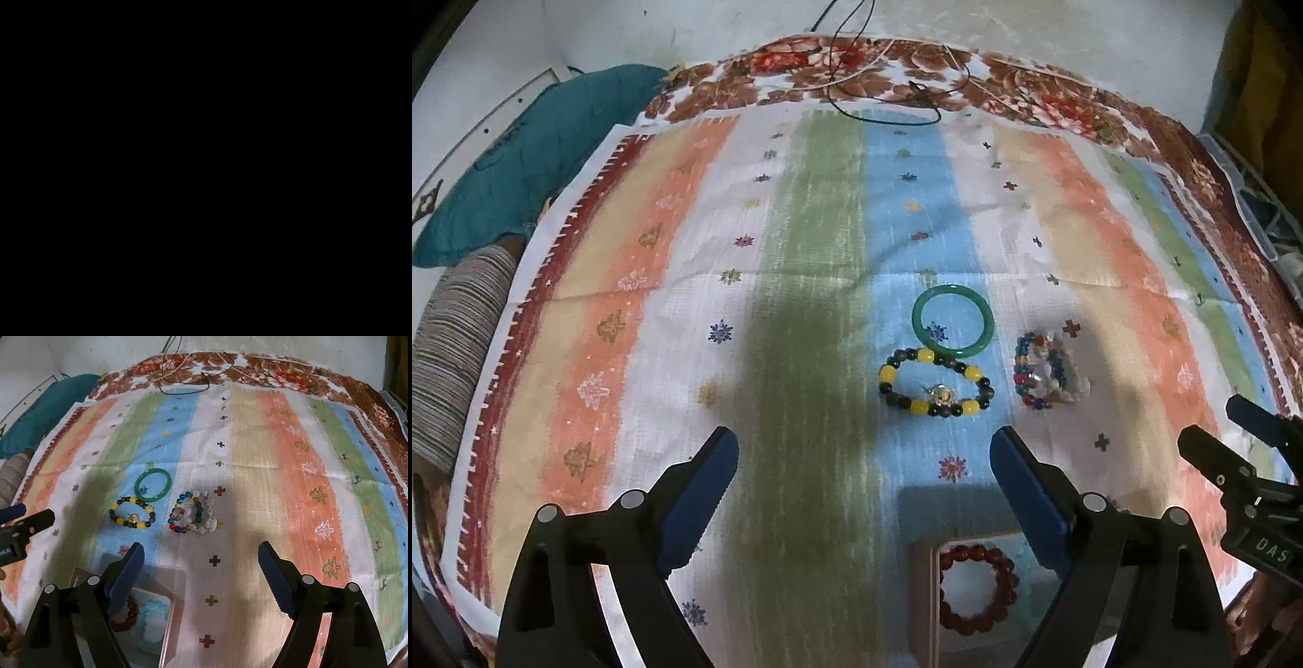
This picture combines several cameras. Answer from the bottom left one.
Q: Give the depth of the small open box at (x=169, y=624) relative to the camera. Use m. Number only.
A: 0.182
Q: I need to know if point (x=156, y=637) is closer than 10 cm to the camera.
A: no
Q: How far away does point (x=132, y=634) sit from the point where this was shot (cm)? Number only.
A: 17.3
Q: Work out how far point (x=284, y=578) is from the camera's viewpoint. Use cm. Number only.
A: 7.5
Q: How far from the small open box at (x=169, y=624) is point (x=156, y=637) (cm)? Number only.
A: 2.8
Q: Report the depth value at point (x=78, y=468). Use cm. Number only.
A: 35.7
